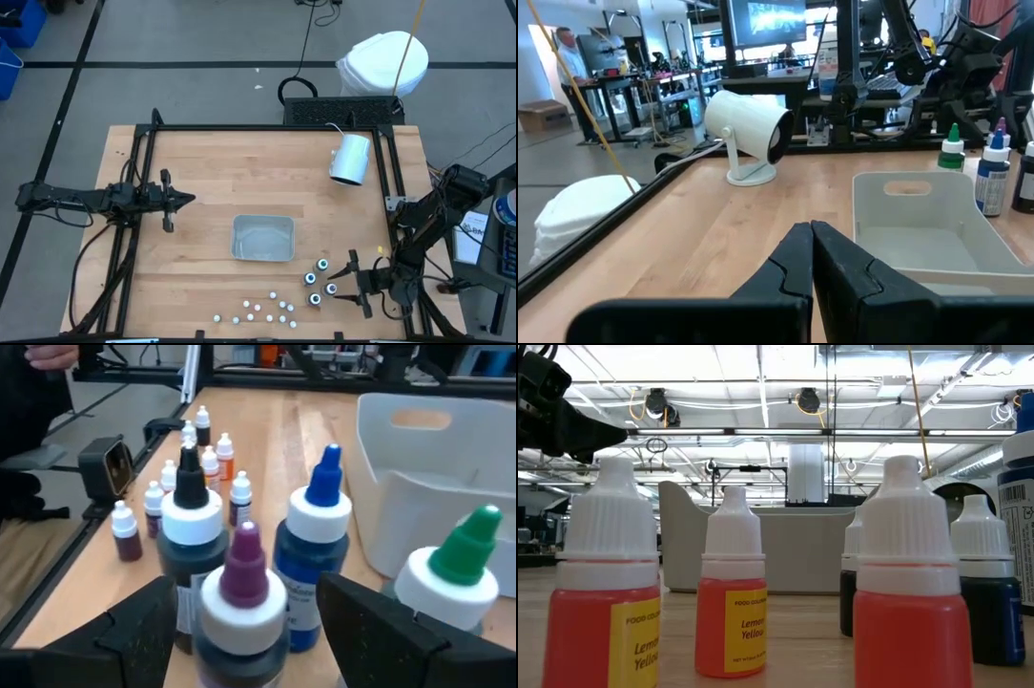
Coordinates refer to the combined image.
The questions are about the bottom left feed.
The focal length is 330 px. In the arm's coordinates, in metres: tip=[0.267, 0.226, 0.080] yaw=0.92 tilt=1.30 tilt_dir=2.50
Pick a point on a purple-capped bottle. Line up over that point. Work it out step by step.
Purple-capped bottle: pixel (242, 609)
Where the gripper would land: (248, 583)
Gap right in the picture ≈ -0.003 m
Gap up in the picture ≈ -0.010 m
Picture right, in the arm's axes = (cos(yaw), sin(yaw)) = (cos(0.92), sin(0.92)) = (0.606, 0.796)
Picture up, in the arm's axes = (-sin(yaw), cos(yaw)) = (-0.796, 0.606)
Move = gap right * picture right + gap up * picture up = -0.003 * (0.606, 0.796) + (-0.010) * (-0.796, 0.606) = (0.006, -0.008) m
New position = tip + move = (0.267, 0.226) + (0.006, -0.008) = (0.273, 0.218) m
Length of the move = sqrt(0.006^2 + (-0.008)^2) = 0.010 m
Already lined up (within 0.02 m)? 0.010 < 0.02, so yes
